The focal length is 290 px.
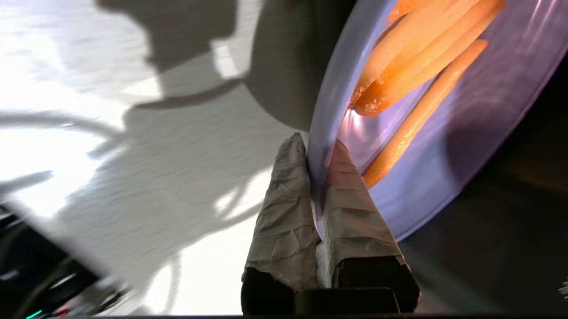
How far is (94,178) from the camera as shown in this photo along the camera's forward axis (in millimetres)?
162

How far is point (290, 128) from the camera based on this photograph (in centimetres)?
21.5

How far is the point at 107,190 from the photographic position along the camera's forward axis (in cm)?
16.8

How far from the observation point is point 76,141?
0.489ft

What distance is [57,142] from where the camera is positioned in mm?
145

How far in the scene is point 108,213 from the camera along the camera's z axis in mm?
175
